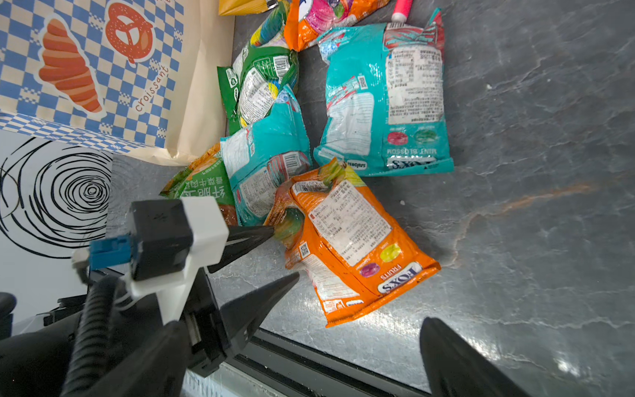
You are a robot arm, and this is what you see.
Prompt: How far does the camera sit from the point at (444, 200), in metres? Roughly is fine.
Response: Looks like 0.23 m.

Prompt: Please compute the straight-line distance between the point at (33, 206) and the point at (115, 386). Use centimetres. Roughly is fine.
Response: 80 cm

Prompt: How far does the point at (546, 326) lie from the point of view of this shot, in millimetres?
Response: It's roughly 194 mm from the lens.

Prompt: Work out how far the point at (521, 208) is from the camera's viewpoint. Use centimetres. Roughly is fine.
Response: 20 cm or so.

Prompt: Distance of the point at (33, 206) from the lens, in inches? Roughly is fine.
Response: I'd say 22 in.

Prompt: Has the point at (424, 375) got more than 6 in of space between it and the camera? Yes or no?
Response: Yes.

